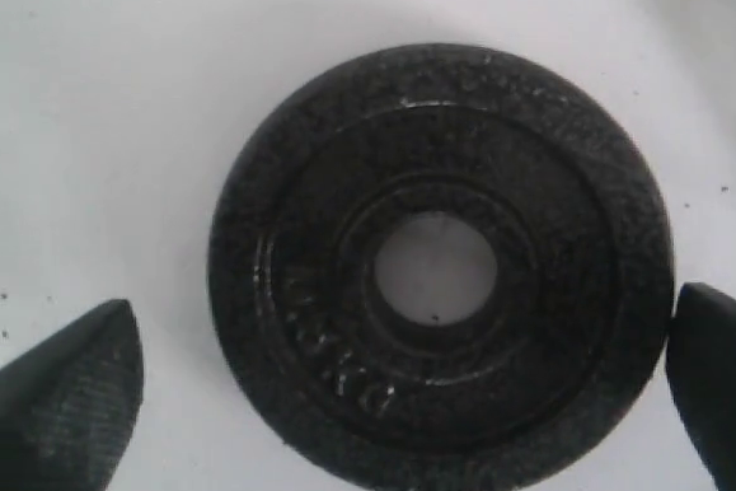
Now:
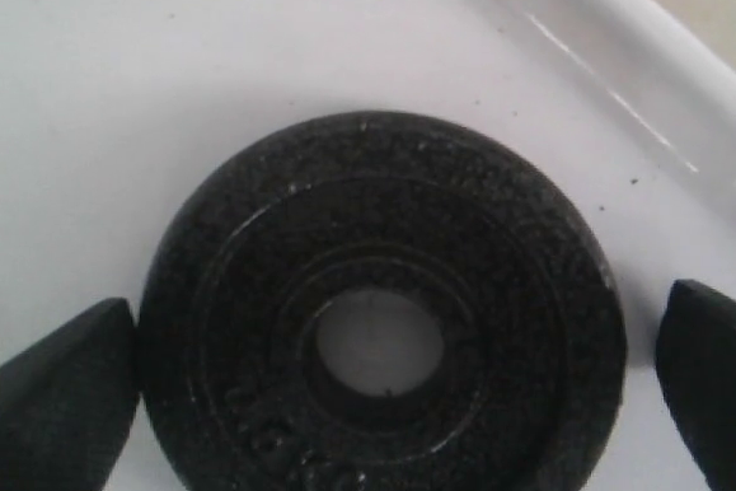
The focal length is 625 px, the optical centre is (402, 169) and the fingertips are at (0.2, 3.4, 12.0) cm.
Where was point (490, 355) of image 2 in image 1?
[541, 304]
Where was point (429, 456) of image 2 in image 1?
[459, 383]
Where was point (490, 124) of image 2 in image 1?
[607, 95]
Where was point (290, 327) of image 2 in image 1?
[365, 233]
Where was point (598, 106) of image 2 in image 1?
[715, 111]
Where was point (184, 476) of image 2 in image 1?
[229, 350]
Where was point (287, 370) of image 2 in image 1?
[350, 273]
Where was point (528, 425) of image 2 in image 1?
[560, 377]
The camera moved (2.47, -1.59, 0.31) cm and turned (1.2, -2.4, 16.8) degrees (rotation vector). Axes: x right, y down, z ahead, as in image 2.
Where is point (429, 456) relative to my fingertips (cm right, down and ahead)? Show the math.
Same point in image 1: (459, 383)
Lens distortion: small
With the camera's turn undone = (459, 383) rotated by (-1.2, 2.4, -16.8) degrees = (548, 369)
Disparity in x = 548 - 429 = 119 px
Pixels from centre = 548 - 402 = 146 px
Depth = (focal length * move right - pixels from centre * move ahead) / disparity = (625 * 2.47 - 146 * 0.31) / 119 = (1543.75 - 45.26) / 119 = 1498.49 / 119 = 12.6 cm
Right of the camera = (x - centre x) * depth / focal length = (429 - 402) * 12.6 / 625 = 0.5 cm
Down from the camera = (y - centre y) * depth / focal length = (456 - 169) * 12.6 / 625 = 5.8 cm
From the fingertips = (right, down, depth) - fingertips = (0.5, 5.8, 12.6) - (0.2, 3.4, 12.0) = (0.3, 2.4, 0.6) cm
If I closed now, would that point be between the fingertips? no
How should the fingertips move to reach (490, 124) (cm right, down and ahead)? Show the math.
Same point in image 1: (607, 95)
Lens distortion: small
With the camera's turn undone = (607, 95) rotated by (-1.2, 2.4, -16.8) degrees = (607, 47)
Disparity in x = 607 - 490 = 117 px
Pixels from centre = 607 - 402 = 205 px
Depth = (focal length * move right - pixels from centre * move ahead) / disparity = (625 * 2.47 - 205 * 0.31) / 117 = (1543.75 - 63.55) / 117 = 1480.2 / 117 = 12.7 cm
Right of the camera = (x - centre x) * depth / focal length = (490 - 402) * 12.7 / 625 = 1.8 cm
Down from the camera = (y - centre y) * depth / focal length = (124 - 169) * 12.7 / 625 = -0.9 cm
From the fingertips = (right, down, depth) - fingertips = (1.8, -0.9, 12.7) - (0.2, 3.4, 12.0) = (1.6, -4.3, 0.7) cm
If I closed now, would that point be between the fingertips? no
